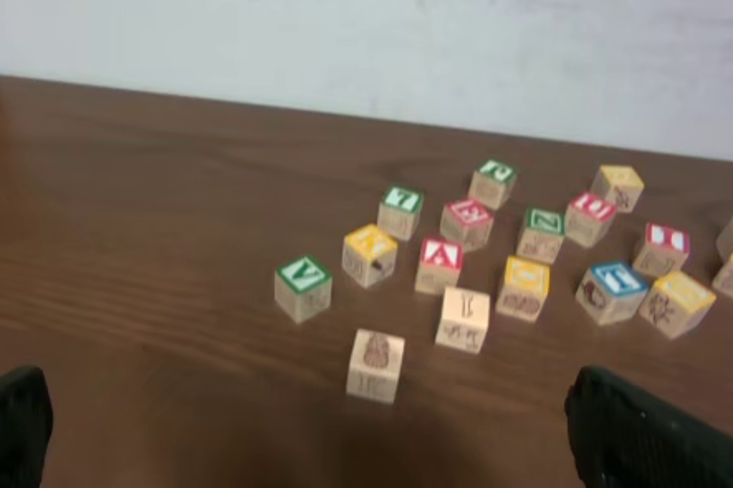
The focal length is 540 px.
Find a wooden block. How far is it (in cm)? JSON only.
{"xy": [677, 303], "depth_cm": 36.5}
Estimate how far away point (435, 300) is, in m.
0.40
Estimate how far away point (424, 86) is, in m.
0.58
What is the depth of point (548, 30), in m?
0.52
